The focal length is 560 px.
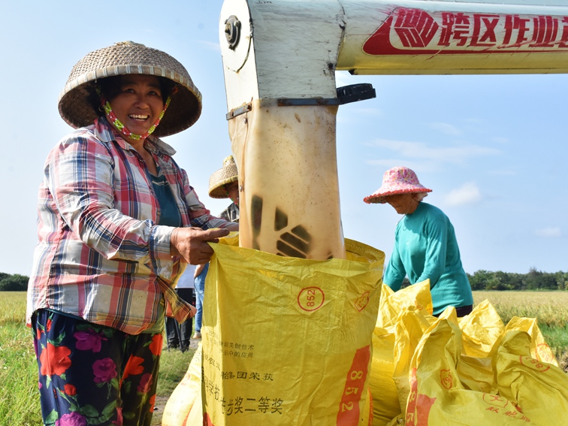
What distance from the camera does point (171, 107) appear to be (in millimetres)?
2512

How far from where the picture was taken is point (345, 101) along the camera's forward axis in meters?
1.94

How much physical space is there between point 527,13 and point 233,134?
48.1 inches

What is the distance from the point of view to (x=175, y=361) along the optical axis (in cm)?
577

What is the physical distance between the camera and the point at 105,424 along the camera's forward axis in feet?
6.08

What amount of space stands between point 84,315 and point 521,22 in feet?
6.22

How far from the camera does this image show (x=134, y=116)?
2.09 metres

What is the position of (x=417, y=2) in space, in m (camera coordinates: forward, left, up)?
(2.04, -0.49, 0.77)

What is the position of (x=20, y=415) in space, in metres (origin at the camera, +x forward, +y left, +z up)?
(3.40, 1.61, -1.24)

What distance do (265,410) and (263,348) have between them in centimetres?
20

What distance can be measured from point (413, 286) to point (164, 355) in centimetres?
360

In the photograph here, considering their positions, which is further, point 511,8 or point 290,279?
point 511,8

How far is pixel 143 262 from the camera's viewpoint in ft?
5.87

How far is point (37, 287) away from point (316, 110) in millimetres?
1114

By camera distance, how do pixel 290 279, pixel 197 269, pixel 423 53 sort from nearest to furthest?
pixel 290 279
pixel 423 53
pixel 197 269

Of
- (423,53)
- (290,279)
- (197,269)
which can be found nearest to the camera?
(290,279)

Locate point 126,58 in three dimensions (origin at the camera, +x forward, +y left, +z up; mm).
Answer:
(2063, 583, 570)

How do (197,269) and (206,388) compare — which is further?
(197,269)

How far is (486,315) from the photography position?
131 inches

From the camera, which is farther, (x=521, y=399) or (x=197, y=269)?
(x=197, y=269)

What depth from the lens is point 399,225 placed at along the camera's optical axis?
185 inches

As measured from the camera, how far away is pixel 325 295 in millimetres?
1742

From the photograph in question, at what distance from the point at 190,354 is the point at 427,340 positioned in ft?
14.5
